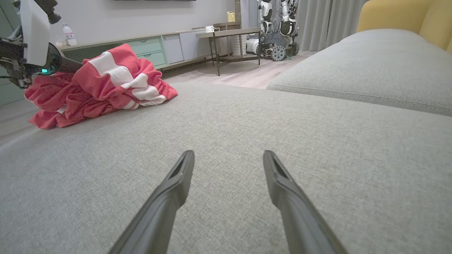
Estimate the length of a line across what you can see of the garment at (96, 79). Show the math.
Physical size ≈ 9.2 cm
Edge pixels: (92, 59), (105, 114)
Size in the image = √((105 - 92)² + (114 - 59)²) = 57 px
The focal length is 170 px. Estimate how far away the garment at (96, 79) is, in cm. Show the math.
Depth = focal length × physical size / size in the image = 170 × 9.2 / 57 = 27.4 cm
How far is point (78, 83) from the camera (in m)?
0.26
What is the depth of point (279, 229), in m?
0.10
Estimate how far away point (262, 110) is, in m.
0.24
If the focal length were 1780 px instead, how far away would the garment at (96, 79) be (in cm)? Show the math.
Depth = focal length × physical size / size in the image = 1780 × 9.2 / 57 = 287.3 cm
